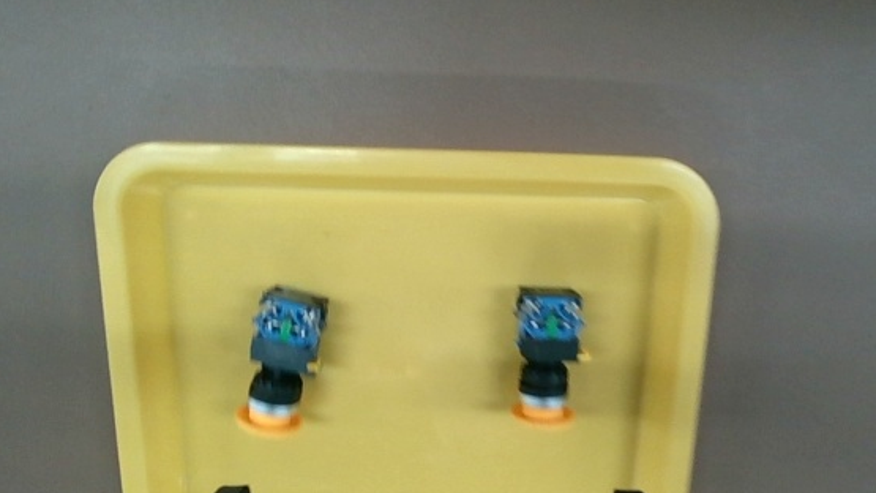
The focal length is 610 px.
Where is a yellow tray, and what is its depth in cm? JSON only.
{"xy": [409, 484], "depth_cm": 39.1}
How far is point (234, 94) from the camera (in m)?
0.339
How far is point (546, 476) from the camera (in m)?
0.394
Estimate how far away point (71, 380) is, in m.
0.369
